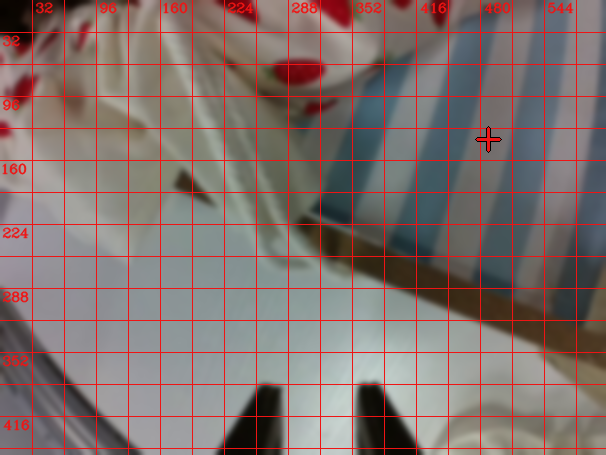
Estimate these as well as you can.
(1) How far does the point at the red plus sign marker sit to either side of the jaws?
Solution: Approximately 79 mm to the right.
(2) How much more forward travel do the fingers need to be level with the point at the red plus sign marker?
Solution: Looks like 93 mm.
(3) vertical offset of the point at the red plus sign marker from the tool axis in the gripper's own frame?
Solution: Target offset 51 mm up.
